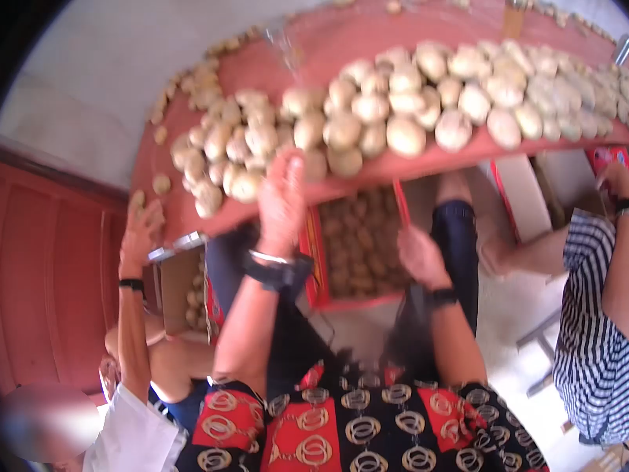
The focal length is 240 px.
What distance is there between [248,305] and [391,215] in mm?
554

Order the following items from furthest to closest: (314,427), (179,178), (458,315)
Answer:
(179,178) > (458,315) > (314,427)

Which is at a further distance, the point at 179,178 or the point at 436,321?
the point at 179,178

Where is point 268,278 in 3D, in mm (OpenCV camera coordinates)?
(-58, 52, 296)

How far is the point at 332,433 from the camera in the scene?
0.183 m

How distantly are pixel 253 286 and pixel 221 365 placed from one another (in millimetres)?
119

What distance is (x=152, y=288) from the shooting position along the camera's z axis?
3.221 feet

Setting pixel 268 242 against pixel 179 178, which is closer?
pixel 268 242

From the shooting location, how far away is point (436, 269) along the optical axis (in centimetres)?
38.7

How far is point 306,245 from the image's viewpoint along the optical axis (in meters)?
0.606

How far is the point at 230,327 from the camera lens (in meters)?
0.285

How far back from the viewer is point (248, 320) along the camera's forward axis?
282mm

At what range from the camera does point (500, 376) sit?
1.777 feet

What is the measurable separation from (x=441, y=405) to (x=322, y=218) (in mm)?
651

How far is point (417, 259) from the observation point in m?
0.449

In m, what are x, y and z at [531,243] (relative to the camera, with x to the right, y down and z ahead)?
(0.571, 0.009, 0.452)

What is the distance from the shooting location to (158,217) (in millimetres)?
511

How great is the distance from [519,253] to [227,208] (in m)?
0.735

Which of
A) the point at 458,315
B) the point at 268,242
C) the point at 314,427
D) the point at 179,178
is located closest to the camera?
the point at 314,427

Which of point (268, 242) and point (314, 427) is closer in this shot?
point (314, 427)

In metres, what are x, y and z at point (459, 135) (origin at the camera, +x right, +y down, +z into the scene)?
(0.222, -0.163, 0.308)

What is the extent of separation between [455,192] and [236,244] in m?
0.521

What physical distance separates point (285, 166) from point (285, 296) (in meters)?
0.178
